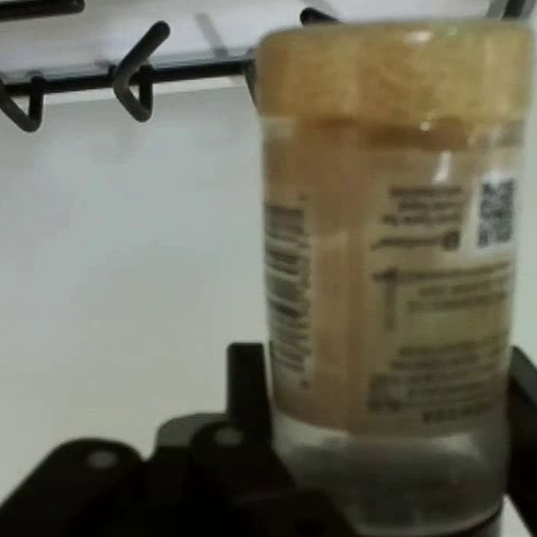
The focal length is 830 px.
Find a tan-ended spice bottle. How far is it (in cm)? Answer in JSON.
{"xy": [396, 97], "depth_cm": 11.5}
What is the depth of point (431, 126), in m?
0.12
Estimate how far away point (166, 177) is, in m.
0.47
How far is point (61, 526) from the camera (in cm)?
10.3
